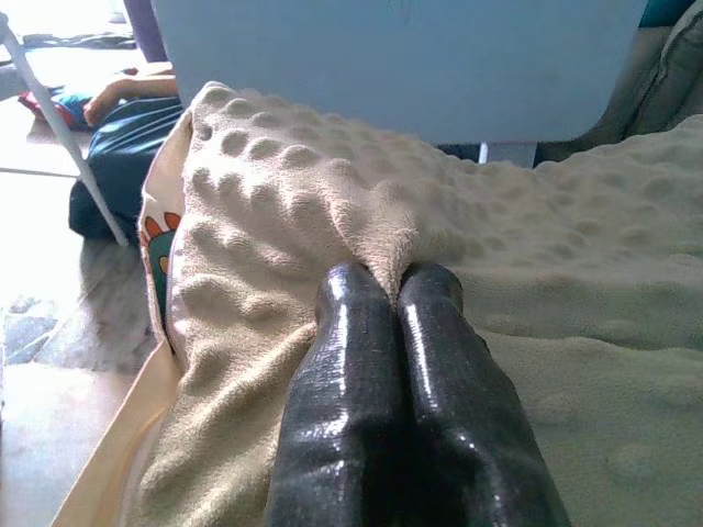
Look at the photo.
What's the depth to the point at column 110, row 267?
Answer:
90 cm.
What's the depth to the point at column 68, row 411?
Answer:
68 cm.
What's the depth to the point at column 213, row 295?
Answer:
12 cm.
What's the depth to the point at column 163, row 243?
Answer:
17 cm.
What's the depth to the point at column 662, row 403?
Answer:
9 cm.
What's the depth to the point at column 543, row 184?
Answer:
19 cm.
